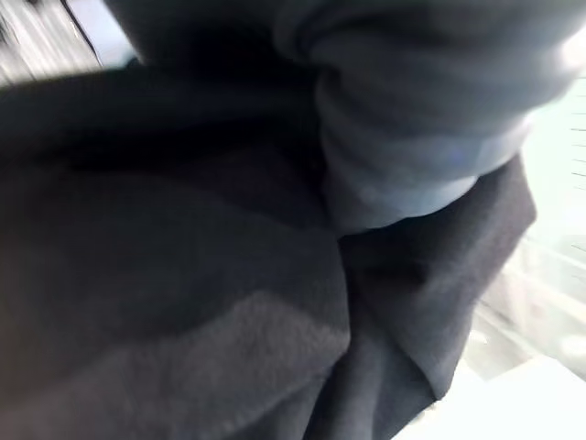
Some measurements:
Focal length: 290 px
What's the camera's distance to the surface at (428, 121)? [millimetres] That's 68mm.
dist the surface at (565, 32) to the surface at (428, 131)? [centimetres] About 2.8cm, straight-line.
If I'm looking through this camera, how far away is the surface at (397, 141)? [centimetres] I'd say 7.5cm.
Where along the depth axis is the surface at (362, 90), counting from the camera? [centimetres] The camera is 6.8cm from the surface at (362, 90).
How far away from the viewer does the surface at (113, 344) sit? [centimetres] I'd estimate 8.7cm.
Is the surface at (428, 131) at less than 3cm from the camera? no
